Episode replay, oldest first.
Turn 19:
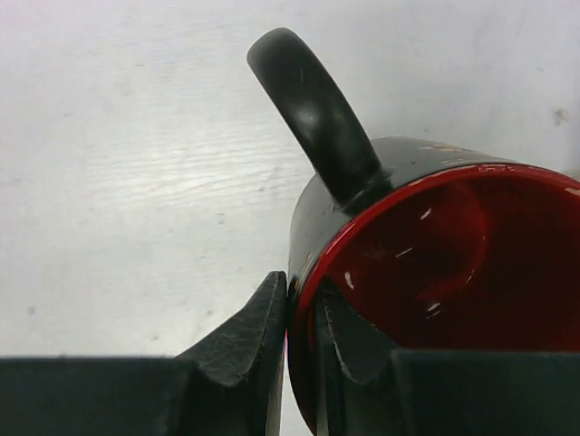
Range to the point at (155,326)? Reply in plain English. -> The camera is separated from the point at (155,326) by 12.5 in.
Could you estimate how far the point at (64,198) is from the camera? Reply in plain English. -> The camera sees the point at (64,198) at a depth of 12.4 in.
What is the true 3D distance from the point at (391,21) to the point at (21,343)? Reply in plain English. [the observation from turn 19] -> The straight-line distance between the point at (391,21) and the point at (21,343) is 13.6 in.
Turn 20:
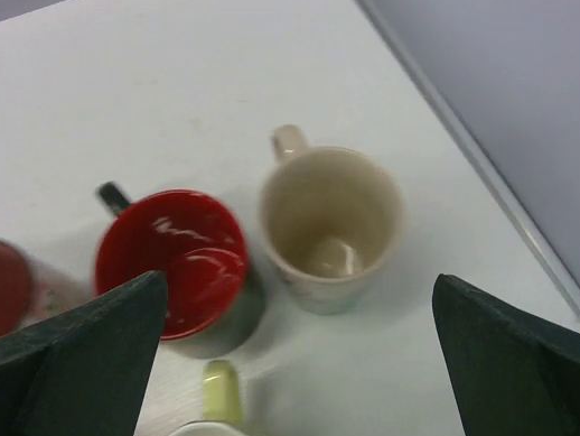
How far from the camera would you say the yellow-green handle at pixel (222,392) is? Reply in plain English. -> The depth at the yellow-green handle at pixel (222,392) is 10.6 in.
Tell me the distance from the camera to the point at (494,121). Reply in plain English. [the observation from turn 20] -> Seen from the camera, the point at (494,121) lies at a depth of 17.3 in.
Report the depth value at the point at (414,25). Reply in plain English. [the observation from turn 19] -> The distance from the camera to the point at (414,25) is 11.5 in.
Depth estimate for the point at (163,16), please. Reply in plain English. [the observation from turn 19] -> The camera is separated from the point at (163,16) by 12.0 in.
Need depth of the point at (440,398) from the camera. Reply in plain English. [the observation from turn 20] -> Judging by eye, the point at (440,398) is 13.6 in from the camera.
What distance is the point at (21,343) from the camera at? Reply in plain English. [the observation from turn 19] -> The z-distance from the camera to the point at (21,343) is 12.8 in.
